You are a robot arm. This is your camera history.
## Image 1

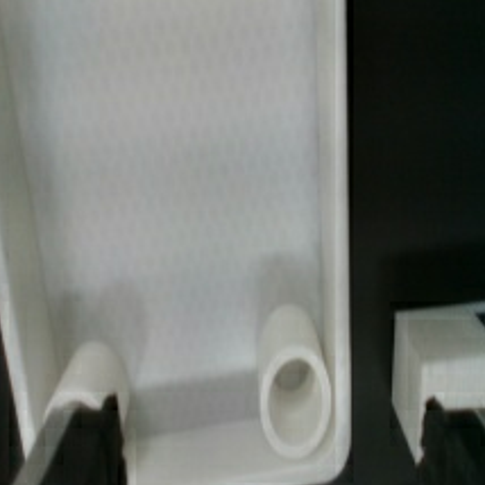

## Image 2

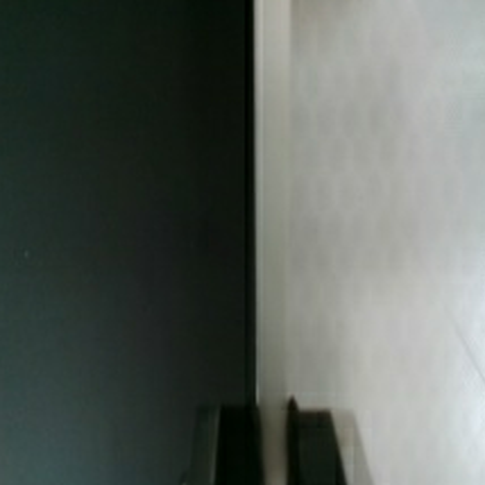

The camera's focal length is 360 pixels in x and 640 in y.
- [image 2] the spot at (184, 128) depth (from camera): 0.104 m
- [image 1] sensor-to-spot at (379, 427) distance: 0.203 m
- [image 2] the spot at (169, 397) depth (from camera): 0.116 m
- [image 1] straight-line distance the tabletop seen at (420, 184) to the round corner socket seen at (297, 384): 0.085 m
